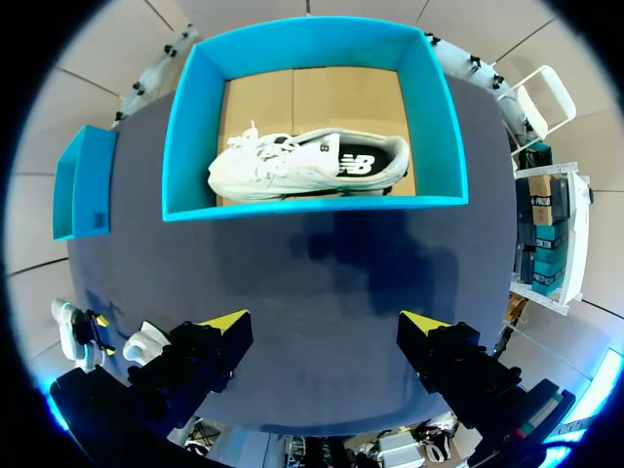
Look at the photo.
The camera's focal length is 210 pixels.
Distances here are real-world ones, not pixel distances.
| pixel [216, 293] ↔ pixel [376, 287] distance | 0.303 meters |
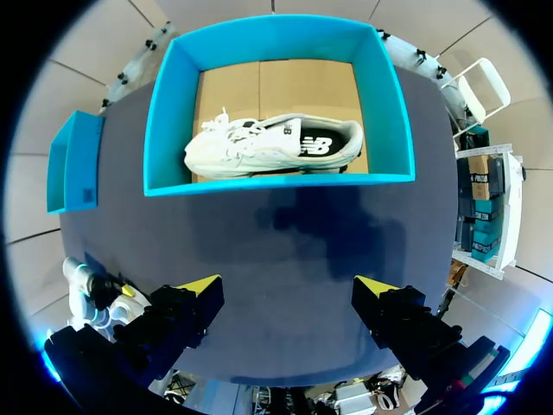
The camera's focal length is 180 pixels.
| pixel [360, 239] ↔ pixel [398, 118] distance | 0.240 meters |
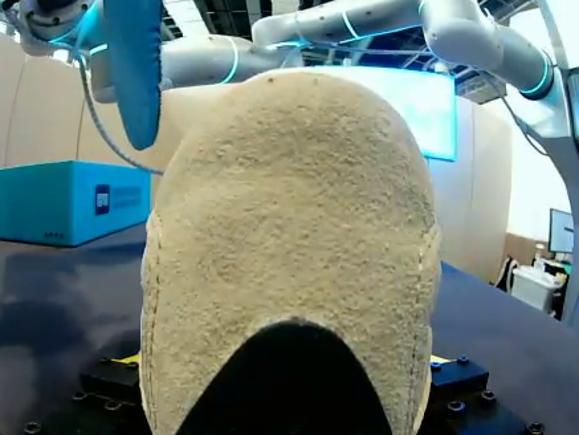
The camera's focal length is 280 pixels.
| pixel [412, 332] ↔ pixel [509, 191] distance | 3.290 meters |
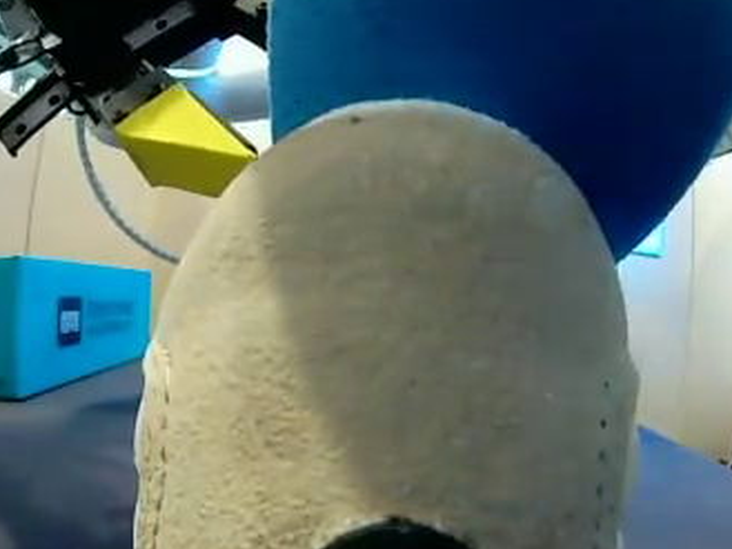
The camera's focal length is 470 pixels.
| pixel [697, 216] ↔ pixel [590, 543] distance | 2.821 meters |
